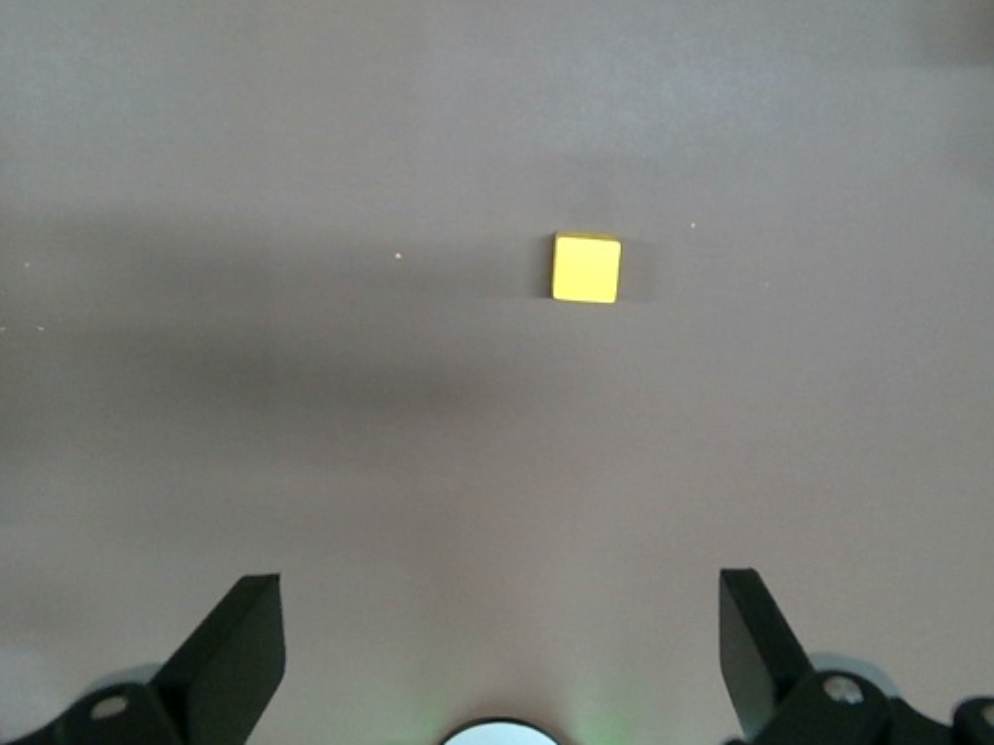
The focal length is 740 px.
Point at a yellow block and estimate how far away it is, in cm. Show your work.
Pixel: (587, 259)
Edge pixels: (584, 302), (588, 235)
Size in pixels = sqrt((588 - 584)^2 + (302 - 235)^2) = 67 px
Physical size: about 5.2 cm
Depth = focal length * physical size / size in pixels = 740 * 5.2 / 67 = 57.4 cm
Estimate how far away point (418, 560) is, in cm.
68.2
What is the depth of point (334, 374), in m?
0.644
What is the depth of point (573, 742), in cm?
72.7
